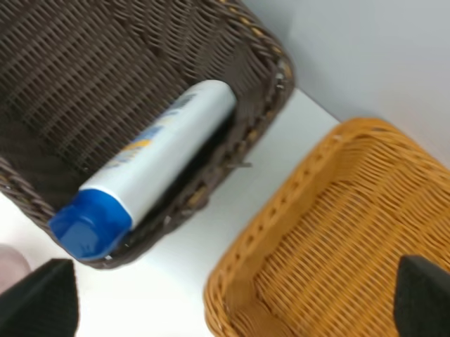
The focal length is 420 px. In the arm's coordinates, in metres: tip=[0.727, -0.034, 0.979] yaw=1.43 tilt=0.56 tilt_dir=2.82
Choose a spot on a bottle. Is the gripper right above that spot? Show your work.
Bottle: pixel (110, 203)
Where the gripper would land: (197, 252)
Gap right in the picture ≈ -0.054 m
Gap up in the picture ≈ 0.030 m
Picture right, in the arm's axes = (cos(yaw), sin(yaw)) = (cos(1.43), sin(1.43)) = (0.140, 0.990)
Picture up, in the arm's axes = (-sin(yaw), cos(yaw)) = (-0.990, 0.140)
Move = gap right × picture right + gap up × picture up = -0.054 × (0.140, 0.990) + 0.030 × (-0.990, 0.140) = (-0.037, -0.049) m
New position = tip + move = (0.727, -0.034) + (-0.037, -0.049) = (0.690, -0.083) m
Distance to move = √((-0.037)² + (-0.049)²) = 0.061 m
Lined up (within 0.02 m)? 0.061 ≥ 0.02, so no
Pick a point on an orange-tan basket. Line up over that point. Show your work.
Orange-tan basket: pixel (310, 269)
Where the gripper would land: (197, 252)
Gap right in the picture ≈ 0.092 m
Gap up in the picture ≈ -0.014 m
Picture right, in the arm's axes = (cos(yaw), sin(yaw)) = (cos(1.43), sin(1.43)) = (0.140, 0.990)
Picture up, in the arm's axes = (-sin(yaw), cos(yaw)) = (-0.990, 0.140)
Move = gap right × picture right + gap up × picture up = 0.092 × (0.140, 0.990) + (-0.014) × (-0.990, 0.140) = (0.027, 0.089) m
New position = tip + move = (0.727, -0.034) + (0.027, 0.089) = (0.754, 0.055) m
Distance to move = √(0.027² + 0.089²) = 0.093 m
Already lined up (within 0.02 m)? 0.093 ≥ 0.02, so no
